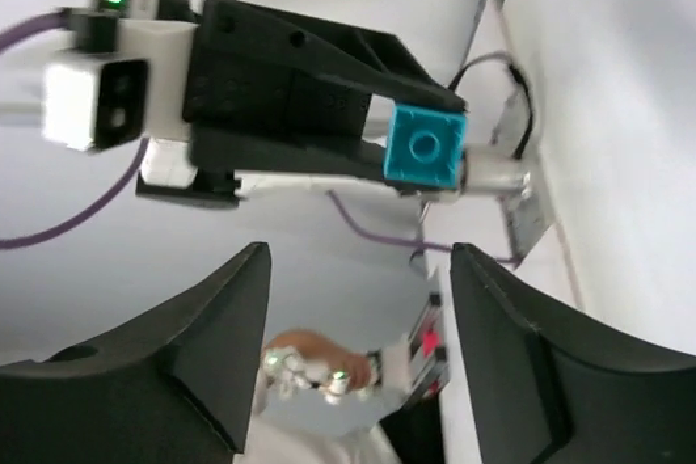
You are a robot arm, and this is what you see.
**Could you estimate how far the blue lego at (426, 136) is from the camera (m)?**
0.227 metres

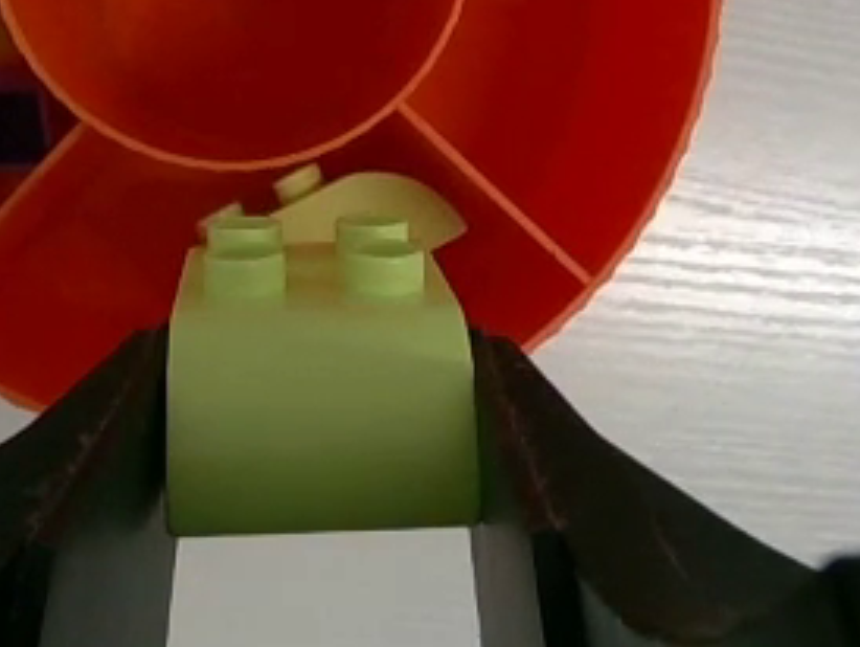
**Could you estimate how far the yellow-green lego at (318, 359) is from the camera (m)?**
0.130 metres

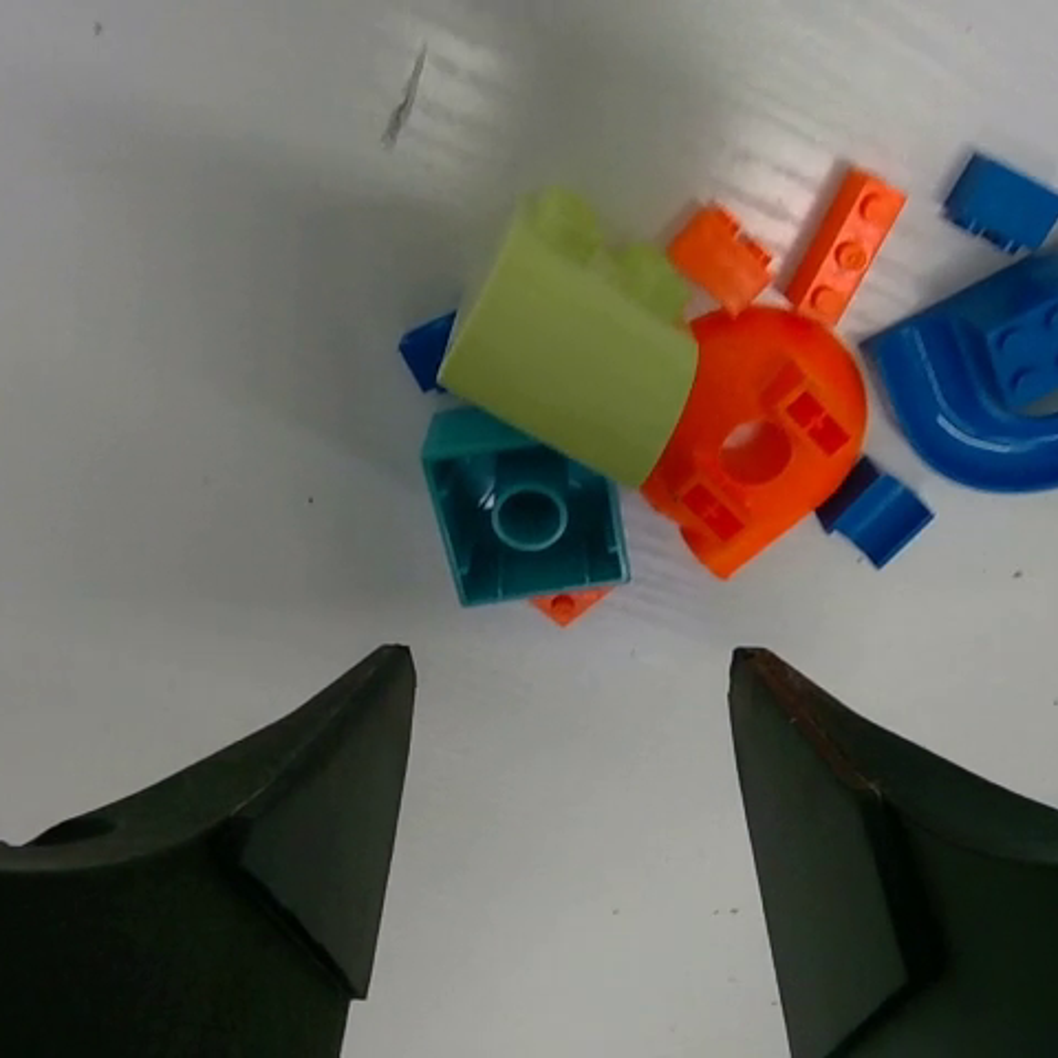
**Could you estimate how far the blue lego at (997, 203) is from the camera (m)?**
0.141 metres

